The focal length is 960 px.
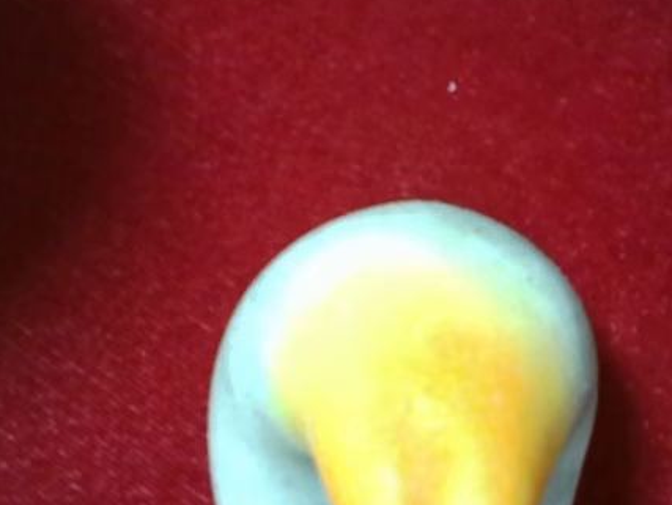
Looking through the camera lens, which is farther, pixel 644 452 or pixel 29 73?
pixel 29 73

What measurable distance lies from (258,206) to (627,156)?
0.06m

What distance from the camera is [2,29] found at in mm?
158

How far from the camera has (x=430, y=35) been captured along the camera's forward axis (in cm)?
14.8

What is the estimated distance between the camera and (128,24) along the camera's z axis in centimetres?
15.5

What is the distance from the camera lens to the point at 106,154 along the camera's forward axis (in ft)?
0.50

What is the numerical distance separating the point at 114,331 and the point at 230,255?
0.02m

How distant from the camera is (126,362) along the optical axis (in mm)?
145

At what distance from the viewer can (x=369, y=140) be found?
0.15m

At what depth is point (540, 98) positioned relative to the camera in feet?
0.47

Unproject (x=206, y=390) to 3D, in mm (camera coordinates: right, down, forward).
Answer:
(-19, 20, 142)

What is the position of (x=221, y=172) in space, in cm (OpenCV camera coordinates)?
(-1.7, -1.2, 14.8)

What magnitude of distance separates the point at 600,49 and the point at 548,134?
15 millimetres

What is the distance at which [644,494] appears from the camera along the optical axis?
0.428 feet

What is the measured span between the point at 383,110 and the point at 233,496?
61 millimetres

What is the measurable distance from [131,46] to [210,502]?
0.07 meters

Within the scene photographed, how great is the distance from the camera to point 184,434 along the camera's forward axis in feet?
0.46

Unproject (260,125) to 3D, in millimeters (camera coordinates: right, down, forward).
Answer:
(-11, -19, 149)

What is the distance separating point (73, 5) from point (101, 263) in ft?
0.14
